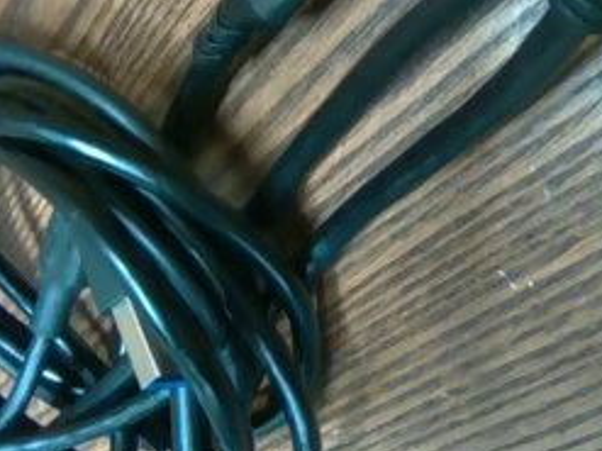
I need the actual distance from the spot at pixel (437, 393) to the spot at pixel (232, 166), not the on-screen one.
0.050 metres
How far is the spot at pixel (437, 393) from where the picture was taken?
0.123 metres
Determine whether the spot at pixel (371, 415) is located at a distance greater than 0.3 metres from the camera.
no
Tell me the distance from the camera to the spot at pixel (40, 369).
0.156 metres
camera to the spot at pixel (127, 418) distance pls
0.134 metres
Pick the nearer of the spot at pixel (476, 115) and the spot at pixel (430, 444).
the spot at pixel (476, 115)
